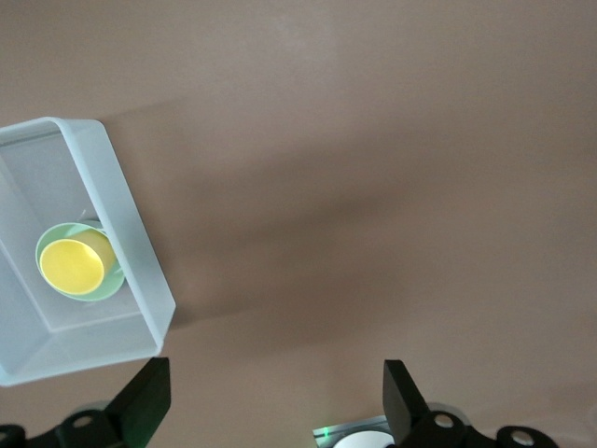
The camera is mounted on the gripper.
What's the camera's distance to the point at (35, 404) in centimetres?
65.0 centimeters
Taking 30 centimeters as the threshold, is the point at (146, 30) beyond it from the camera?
yes
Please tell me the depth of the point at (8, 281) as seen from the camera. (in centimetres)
54.1 centimeters
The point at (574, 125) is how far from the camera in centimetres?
49.5 centimeters
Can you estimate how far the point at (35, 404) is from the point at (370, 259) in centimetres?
65.4 centimeters
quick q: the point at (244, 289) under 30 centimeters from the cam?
no
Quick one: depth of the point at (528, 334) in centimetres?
61.8 centimeters
